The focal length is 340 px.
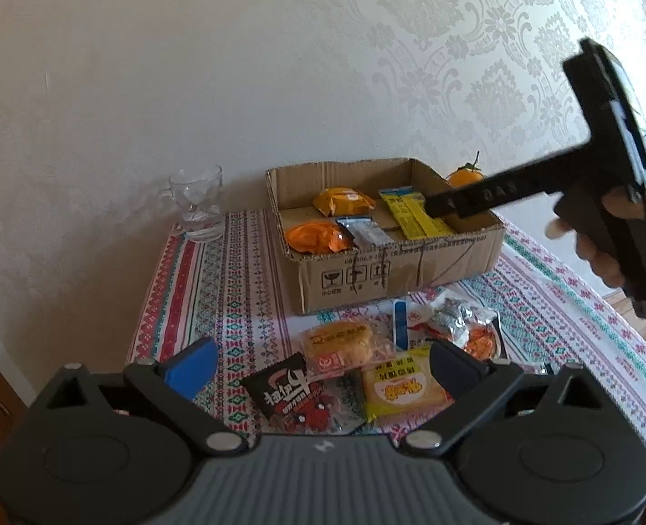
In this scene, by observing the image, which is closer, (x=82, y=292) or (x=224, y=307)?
(x=224, y=307)

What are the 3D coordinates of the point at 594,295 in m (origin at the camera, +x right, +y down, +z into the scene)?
(0.363, 0.044, 0.345)

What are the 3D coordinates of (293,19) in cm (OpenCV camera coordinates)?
(-4.4, -35.8, 40.6)

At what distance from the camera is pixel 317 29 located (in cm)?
42.2

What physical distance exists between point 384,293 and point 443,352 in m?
0.23

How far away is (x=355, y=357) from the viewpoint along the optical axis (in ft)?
0.80

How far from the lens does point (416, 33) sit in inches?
17.77

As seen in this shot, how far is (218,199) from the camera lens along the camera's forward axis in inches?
18.17

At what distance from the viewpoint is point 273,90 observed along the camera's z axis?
0.46 m

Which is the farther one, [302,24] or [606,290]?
[606,290]

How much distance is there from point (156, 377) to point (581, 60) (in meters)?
0.24

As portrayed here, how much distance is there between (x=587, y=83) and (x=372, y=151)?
1.443 feet

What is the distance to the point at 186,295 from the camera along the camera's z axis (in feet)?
1.22

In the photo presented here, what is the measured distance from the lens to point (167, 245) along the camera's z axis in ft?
1.53

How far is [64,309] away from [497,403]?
0.75m

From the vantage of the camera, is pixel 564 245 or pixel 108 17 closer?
pixel 108 17

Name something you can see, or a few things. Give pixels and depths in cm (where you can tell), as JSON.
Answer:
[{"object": "pale embossed wallpaper", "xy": [464, 46], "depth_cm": 47.5}, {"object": "glass mug", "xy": [198, 203]}, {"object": "patterned tablecloth", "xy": [200, 283], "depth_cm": 39.3}]

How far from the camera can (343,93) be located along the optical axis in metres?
0.49
